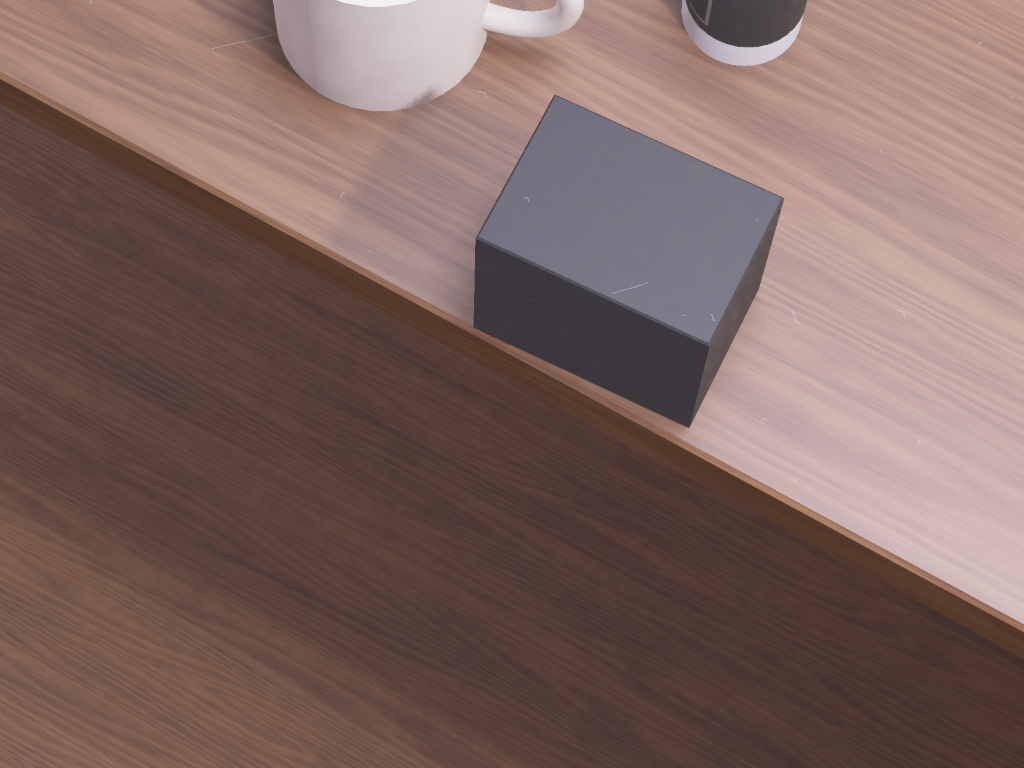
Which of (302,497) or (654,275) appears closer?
(654,275)

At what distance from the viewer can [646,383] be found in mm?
945

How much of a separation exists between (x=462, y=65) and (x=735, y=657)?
729 millimetres

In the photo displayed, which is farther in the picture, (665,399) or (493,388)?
(493,388)

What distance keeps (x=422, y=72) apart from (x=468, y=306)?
8.9cm

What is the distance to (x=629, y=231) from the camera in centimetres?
90.3

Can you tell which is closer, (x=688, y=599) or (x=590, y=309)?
(x=590, y=309)

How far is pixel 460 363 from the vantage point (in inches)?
67.68

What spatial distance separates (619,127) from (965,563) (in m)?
0.200

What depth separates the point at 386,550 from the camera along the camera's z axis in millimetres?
1673

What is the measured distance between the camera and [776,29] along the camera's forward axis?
0.996m

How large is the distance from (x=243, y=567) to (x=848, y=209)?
75.3 centimetres

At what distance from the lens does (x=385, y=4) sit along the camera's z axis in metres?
0.932

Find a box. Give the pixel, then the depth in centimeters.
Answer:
(622, 259), 89.9 centimeters

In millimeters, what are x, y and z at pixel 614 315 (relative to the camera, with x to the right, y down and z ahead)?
(35, -23, 904)

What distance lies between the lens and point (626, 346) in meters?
0.924

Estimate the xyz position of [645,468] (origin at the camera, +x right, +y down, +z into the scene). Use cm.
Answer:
(8.5, 5.4, 169.6)

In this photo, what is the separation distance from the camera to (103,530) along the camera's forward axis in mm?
1674
